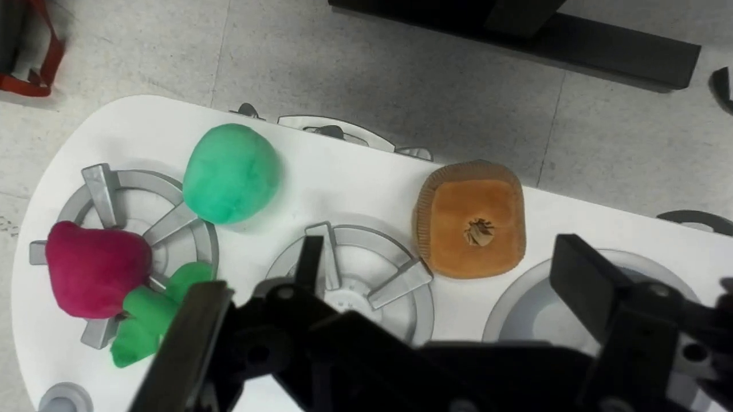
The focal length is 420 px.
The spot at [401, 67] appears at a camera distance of 77.0 cm.
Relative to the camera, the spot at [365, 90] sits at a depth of 77.7 cm.
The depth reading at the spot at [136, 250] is 32.2 cm.
